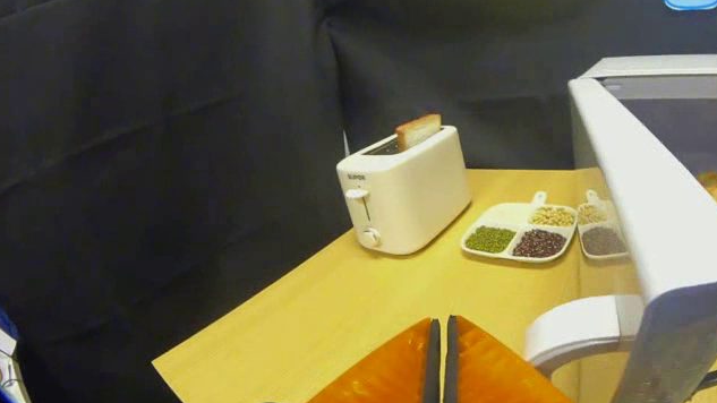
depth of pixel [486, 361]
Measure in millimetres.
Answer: 106 millimetres
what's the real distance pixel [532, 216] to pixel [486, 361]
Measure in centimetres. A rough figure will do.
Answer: 47 centimetres
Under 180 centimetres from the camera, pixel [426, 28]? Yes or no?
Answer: Yes
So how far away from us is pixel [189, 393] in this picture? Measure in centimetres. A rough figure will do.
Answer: 35 centimetres
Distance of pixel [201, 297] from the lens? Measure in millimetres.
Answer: 775 millimetres
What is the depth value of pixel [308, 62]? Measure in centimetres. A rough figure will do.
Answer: 87 centimetres
